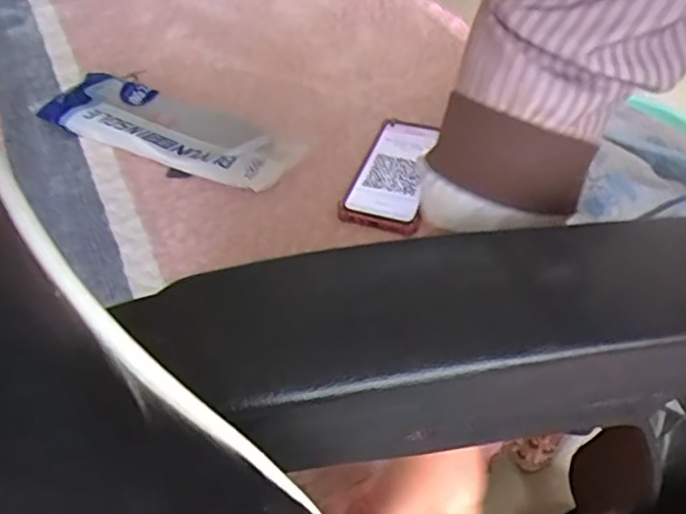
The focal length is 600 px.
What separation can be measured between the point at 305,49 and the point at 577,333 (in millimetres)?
694

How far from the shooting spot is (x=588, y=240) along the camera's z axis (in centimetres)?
24.0

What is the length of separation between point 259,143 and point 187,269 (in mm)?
162

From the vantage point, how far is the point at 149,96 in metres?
0.685

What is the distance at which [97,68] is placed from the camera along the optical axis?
2.526 feet

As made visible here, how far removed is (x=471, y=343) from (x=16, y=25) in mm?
937

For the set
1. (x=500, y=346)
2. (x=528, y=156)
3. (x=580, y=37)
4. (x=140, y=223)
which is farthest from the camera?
(x=140, y=223)

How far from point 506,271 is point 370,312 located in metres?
0.054

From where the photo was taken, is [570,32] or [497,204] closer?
[570,32]

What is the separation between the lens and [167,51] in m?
0.845

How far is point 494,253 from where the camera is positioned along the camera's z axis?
0.230 metres

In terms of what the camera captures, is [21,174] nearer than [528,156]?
No

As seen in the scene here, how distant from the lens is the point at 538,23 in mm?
280

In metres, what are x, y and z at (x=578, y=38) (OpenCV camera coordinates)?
(0.107, -0.099, 0.274)

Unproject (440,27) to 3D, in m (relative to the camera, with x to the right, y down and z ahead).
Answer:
(0.139, -0.329, 0.863)

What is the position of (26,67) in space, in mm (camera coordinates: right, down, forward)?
(-417, -250, 794)

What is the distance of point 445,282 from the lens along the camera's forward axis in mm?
218

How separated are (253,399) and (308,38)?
735 millimetres

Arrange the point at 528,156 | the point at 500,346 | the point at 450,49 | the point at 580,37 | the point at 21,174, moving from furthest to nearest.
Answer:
the point at 450,49, the point at 21,174, the point at 528,156, the point at 580,37, the point at 500,346

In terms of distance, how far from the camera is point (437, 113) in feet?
2.307

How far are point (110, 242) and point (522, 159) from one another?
402 millimetres

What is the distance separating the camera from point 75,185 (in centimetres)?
62.8

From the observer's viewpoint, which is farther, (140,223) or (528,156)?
(140,223)
